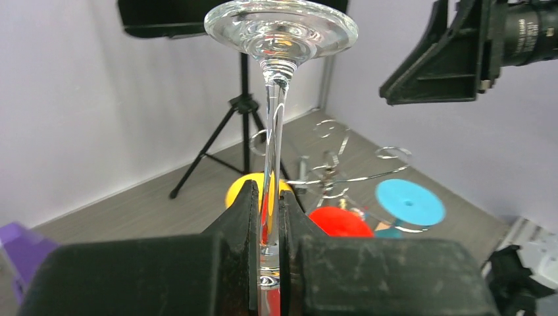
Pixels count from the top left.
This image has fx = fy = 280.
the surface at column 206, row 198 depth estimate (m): 0.755
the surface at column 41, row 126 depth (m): 0.580
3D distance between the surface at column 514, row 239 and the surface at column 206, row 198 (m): 0.783
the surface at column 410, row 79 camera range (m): 0.284
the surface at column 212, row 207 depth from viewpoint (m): 0.733
